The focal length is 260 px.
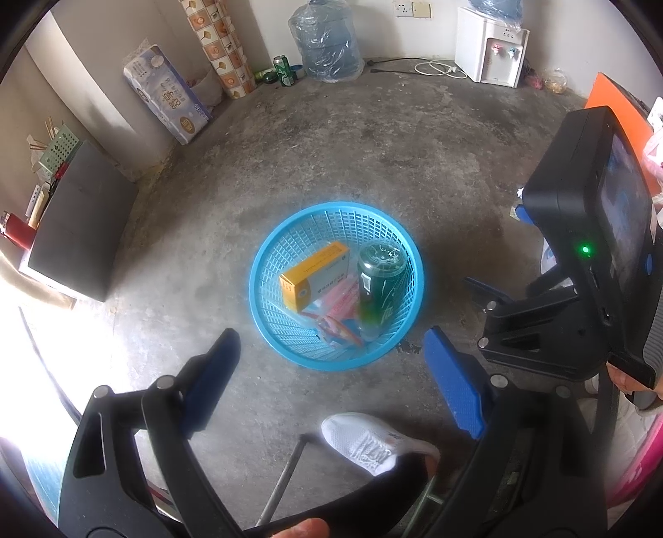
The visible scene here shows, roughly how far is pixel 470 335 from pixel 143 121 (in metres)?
1.392

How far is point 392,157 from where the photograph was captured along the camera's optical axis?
69.0 cm

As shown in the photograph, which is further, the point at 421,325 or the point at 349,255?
the point at 421,325

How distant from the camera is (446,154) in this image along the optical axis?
0.666 metres

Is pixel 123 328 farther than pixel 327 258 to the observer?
Yes

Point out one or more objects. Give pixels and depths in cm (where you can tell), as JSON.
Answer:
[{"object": "white dispenser", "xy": [489, 51]}, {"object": "green bottle", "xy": [379, 285], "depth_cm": 35.2}, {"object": "large water jug", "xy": [325, 41]}, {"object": "basket", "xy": [265, 265], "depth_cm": 39.1}, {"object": "green can", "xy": [284, 70], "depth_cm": 88.7}, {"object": "grey concrete floor", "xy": [414, 165], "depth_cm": 66.6}]

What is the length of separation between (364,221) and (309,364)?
234 millimetres

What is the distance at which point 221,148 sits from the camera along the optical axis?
86.2 cm

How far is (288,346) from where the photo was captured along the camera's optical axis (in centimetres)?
33.8

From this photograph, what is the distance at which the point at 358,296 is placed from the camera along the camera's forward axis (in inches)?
16.79

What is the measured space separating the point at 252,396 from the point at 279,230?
15.06 inches

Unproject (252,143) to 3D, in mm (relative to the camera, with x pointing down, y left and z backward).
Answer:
(-436, 298, -830)

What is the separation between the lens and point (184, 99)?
79.2 cm

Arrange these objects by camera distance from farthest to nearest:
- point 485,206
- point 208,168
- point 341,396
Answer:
point 208,168 > point 485,206 > point 341,396

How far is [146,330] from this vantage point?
0.612 metres

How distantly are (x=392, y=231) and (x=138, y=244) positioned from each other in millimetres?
917

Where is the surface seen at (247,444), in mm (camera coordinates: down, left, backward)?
(422, 201, -452)

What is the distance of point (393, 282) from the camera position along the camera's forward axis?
0.348 meters
